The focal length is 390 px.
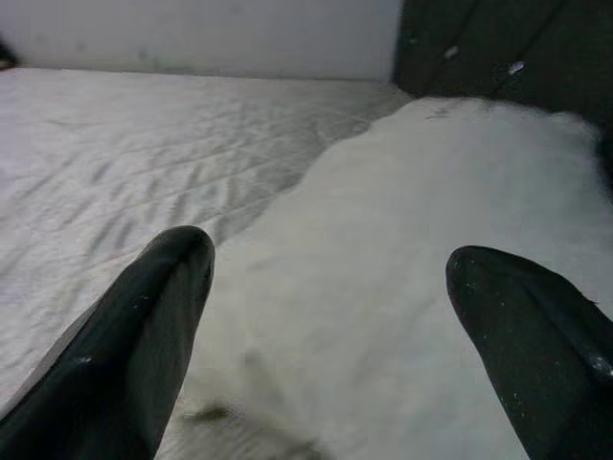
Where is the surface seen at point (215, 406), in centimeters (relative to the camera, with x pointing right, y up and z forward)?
(-7.2, -13.8, 30.1)

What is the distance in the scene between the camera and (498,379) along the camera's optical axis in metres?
0.082

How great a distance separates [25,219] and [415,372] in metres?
0.532

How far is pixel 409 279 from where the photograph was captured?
23.4 centimetres

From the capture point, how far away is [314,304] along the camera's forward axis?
24.3 cm

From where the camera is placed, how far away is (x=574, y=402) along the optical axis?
6.1 centimetres

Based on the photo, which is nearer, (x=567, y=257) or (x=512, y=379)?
(x=512, y=379)

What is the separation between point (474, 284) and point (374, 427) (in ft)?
0.471

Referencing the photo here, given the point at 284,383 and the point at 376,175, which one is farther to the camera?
the point at 376,175

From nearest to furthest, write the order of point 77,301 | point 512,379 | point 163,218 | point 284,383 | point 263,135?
point 512,379 < point 284,383 < point 77,301 < point 163,218 < point 263,135

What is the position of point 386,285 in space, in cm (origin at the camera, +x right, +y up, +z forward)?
(4.8, -3.4, 23.6)

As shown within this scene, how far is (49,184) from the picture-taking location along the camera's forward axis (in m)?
0.595

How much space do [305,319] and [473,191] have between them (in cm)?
16.0

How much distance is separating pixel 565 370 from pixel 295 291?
0.645 feet

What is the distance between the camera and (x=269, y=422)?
0.238m

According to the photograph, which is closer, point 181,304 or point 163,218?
point 181,304

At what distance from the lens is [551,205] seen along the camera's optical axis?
28.3 cm

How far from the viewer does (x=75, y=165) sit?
657 millimetres

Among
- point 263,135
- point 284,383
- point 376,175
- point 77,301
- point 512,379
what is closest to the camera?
point 512,379

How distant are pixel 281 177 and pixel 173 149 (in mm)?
231

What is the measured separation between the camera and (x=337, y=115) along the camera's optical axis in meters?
0.992

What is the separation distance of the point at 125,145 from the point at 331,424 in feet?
2.297

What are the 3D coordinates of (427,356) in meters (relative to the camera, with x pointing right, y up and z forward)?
(0.064, -0.068, 0.207)
